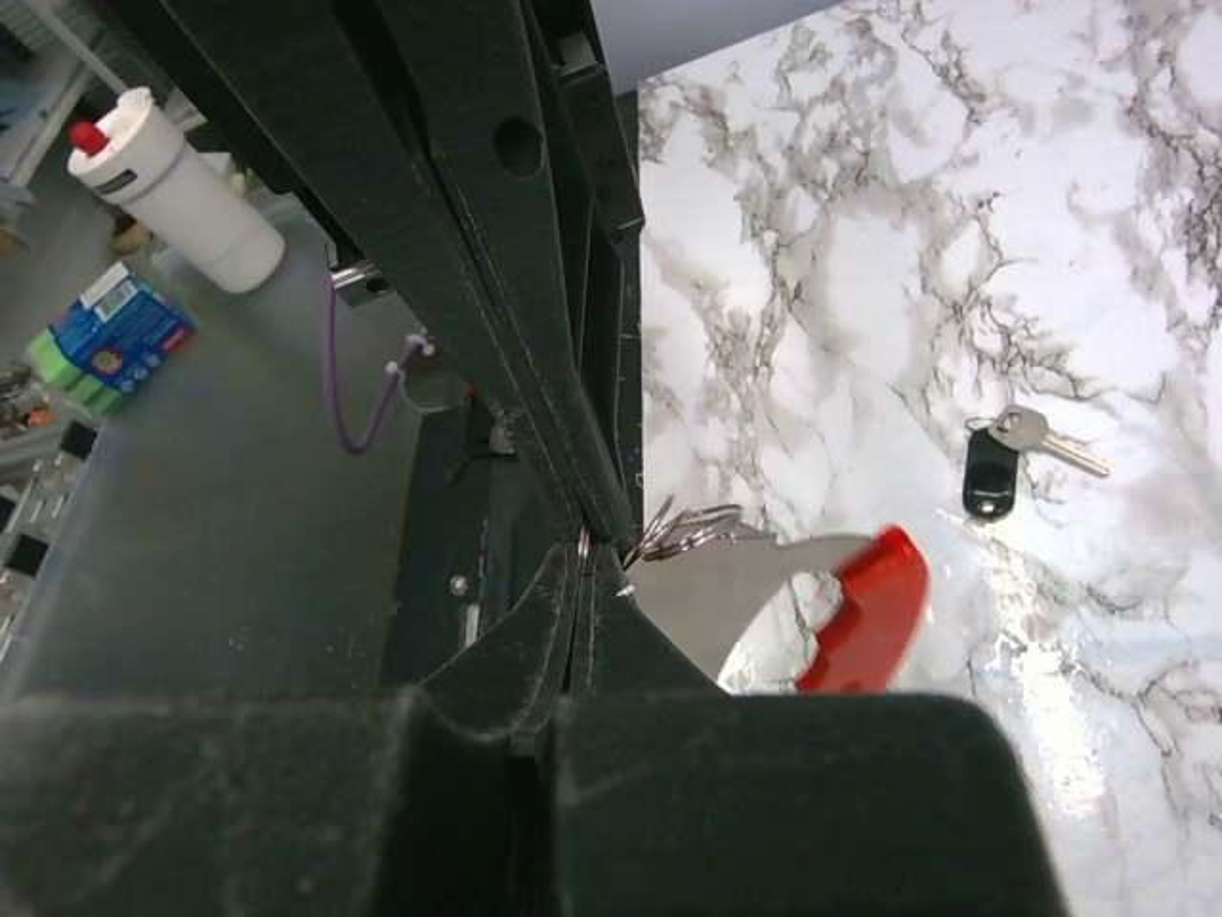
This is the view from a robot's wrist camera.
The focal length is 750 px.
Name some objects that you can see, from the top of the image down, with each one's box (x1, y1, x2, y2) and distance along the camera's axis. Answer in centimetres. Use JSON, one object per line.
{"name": "white bottle", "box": [69, 88, 284, 294], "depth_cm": 59.2}
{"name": "silver key", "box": [987, 405, 1109, 478], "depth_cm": 35.4}
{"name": "black key tag", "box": [962, 428, 1020, 522], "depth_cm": 34.9}

